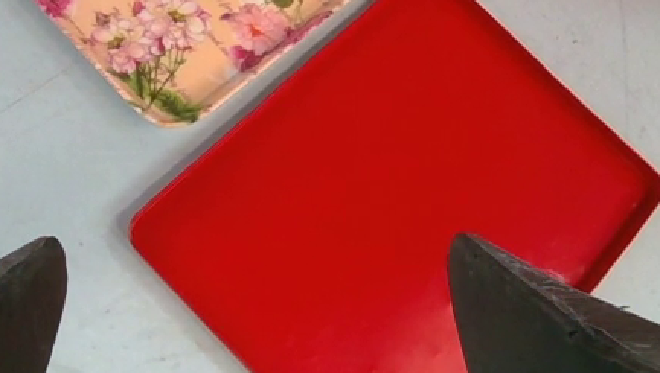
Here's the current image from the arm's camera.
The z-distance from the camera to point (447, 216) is 37.7 cm.
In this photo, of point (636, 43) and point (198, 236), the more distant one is point (636, 43).
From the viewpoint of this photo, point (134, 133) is 35.0 cm away.
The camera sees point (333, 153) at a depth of 37.1 cm.
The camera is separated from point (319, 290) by 35.0 cm.
